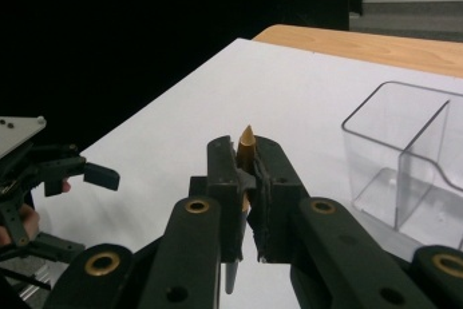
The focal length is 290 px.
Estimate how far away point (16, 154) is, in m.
0.26
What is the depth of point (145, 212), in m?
0.37
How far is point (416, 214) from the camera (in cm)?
21.3
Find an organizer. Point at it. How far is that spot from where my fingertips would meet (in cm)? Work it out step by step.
Where the fingertips would meet: pixel (236, 165), depth ≈ 11.2 cm
Organizer: pixel (431, 165), depth ≈ 16.7 cm
Ahead = object depth - fingertip depth = 16.7 - 11.2 = 5.5 cm
Right of the fingertips ≈ 11.7 cm
Down from the fingertips ≈ 0.3 cm
Total distance = √(ahead² + right² + down²) = √(5.5² + 11.7² + 0.3²) = 12.9 cm
